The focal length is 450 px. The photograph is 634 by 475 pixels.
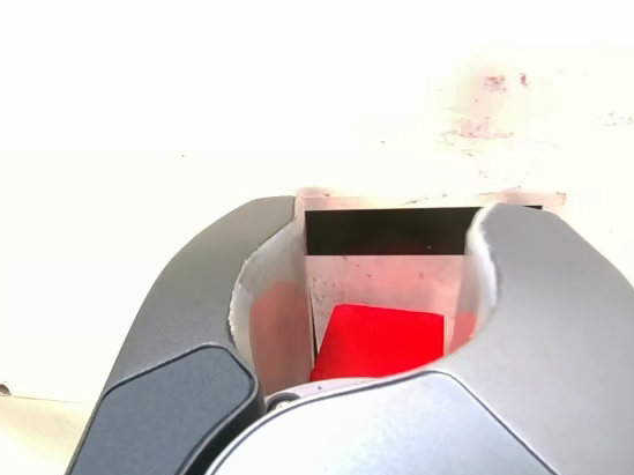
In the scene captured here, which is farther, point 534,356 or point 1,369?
point 1,369

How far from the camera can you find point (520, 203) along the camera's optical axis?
0.485 feet

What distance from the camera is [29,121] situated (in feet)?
0.53

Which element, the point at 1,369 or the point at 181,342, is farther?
the point at 1,369

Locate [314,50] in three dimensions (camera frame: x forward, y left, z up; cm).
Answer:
(13.6, 0.1, 5.6)

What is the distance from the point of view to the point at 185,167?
16.1 centimetres

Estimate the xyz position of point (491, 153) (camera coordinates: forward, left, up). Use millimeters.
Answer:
(142, -54, 26)

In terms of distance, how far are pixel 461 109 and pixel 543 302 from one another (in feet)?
0.27

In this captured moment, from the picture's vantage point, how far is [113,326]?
0.670 ft

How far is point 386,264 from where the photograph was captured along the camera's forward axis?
0.17m

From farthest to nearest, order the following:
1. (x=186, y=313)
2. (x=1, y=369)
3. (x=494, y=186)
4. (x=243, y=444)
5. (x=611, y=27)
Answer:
(x=1, y=369), (x=494, y=186), (x=611, y=27), (x=186, y=313), (x=243, y=444)

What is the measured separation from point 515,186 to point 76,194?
160 millimetres

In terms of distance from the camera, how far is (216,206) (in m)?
0.17

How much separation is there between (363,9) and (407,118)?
3.4cm

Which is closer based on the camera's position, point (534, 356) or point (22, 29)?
point (534, 356)

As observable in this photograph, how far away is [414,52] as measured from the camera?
132 millimetres

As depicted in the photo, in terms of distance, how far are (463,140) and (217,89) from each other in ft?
0.26

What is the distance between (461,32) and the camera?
0.13 meters

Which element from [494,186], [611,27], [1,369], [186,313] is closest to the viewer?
[186,313]

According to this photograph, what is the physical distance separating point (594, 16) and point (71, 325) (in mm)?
232

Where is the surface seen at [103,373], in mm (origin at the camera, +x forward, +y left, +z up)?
(221, 107, -69)

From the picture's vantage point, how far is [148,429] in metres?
0.06

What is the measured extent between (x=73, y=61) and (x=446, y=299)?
0.16 metres
